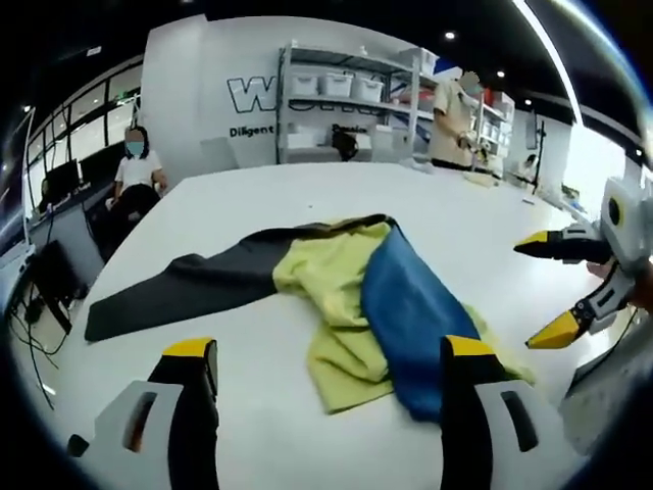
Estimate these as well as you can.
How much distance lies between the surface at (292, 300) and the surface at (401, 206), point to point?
40.7 cm
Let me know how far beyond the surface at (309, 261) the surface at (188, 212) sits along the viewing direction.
19.5 cm
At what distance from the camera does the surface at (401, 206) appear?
54.2 cm
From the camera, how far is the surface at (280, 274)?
26.3 cm
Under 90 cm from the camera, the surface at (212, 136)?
No
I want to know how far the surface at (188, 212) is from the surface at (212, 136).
212.5 cm
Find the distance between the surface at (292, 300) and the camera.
25.0 cm
